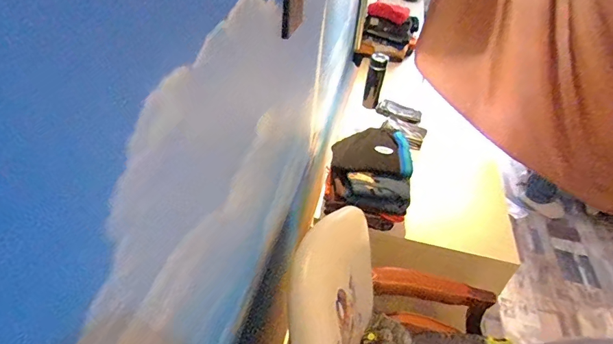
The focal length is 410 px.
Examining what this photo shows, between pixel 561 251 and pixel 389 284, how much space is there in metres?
1.71

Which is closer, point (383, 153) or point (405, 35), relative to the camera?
point (383, 153)

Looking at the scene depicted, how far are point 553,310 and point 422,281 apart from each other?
123.5 centimetres

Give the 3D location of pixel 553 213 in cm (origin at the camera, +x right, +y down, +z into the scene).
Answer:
(150.2, 25.2, 249.3)

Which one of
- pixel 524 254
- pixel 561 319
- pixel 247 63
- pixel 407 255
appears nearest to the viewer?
pixel 247 63

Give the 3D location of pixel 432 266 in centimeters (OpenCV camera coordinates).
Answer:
(37.6, 28.1, 122.4)

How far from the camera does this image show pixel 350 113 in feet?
5.31

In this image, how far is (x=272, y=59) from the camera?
1.11 m

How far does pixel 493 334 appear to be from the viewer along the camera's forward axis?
1.85m

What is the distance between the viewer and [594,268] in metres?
2.20

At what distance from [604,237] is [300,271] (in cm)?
233.8

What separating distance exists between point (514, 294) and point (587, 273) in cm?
51.5

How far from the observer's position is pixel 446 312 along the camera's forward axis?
46.89 inches

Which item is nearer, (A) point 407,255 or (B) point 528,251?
(A) point 407,255

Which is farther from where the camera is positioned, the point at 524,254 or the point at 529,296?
the point at 524,254

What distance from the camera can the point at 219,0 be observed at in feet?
2.72

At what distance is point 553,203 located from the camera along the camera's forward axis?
2.56 metres

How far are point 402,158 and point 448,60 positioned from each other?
0.50 meters

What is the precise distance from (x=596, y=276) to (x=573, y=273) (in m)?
0.12

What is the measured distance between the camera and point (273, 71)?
3.726ft

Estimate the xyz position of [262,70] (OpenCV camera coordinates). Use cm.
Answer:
(-11.8, -27.4, 111.1)

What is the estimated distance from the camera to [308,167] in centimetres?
121.3

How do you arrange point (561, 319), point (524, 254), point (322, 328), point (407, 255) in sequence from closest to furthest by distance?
point (322, 328) < point (407, 255) < point (561, 319) < point (524, 254)
